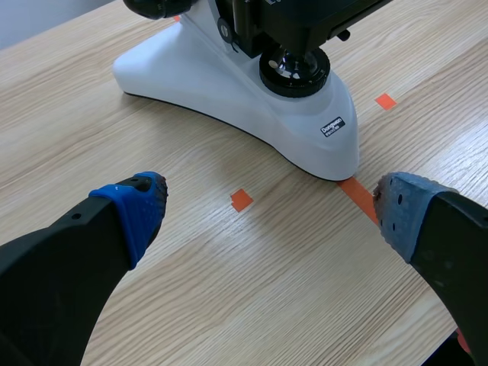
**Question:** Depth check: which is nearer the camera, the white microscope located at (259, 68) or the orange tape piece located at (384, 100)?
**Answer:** white microscope

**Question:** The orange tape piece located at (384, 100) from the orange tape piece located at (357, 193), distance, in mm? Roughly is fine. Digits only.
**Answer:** 134

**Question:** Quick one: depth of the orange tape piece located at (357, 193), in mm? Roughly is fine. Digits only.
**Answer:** 307

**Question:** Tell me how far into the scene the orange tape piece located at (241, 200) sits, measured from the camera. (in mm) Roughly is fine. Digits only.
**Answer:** 308

